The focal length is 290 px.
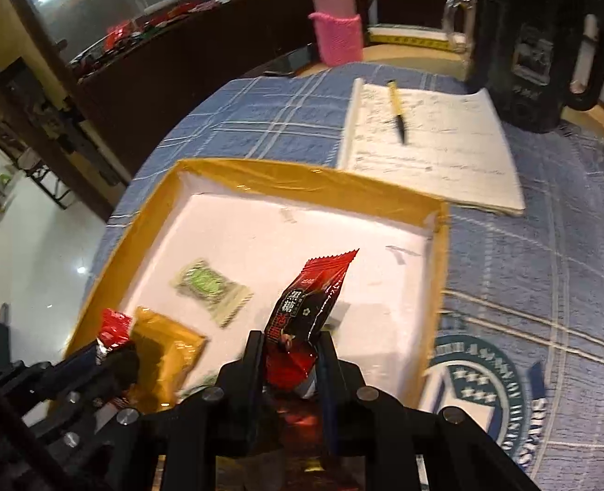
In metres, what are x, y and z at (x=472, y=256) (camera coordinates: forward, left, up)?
(0.192, -0.131, -0.007)

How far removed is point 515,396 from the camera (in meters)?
0.133

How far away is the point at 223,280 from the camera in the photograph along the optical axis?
0.197 meters

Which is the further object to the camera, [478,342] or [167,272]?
[167,272]

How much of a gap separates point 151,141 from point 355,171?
1.128m

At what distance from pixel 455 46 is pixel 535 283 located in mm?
405

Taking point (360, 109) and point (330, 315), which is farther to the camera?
point (360, 109)

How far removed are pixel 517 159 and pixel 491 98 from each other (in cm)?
9.6

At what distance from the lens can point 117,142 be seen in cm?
94.4

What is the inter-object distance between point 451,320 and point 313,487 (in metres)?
0.136

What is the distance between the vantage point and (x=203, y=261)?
223 mm

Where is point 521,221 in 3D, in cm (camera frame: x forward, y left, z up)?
(20.0, -19.7, 2.6)

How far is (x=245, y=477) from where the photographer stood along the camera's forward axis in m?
0.121

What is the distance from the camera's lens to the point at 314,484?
0.109 metres

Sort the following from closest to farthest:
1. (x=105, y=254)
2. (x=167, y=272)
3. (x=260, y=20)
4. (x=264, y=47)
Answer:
(x=167, y=272)
(x=105, y=254)
(x=260, y=20)
(x=264, y=47)

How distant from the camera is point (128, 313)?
0.206 meters

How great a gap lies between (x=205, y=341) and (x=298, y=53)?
0.569 m

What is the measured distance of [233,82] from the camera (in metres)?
0.481

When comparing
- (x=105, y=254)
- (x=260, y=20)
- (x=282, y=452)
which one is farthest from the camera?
(x=260, y=20)

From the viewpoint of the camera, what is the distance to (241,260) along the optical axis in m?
0.218

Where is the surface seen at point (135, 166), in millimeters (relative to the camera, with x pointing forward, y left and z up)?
(1076, 725, 361)

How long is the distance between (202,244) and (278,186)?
0.263 feet
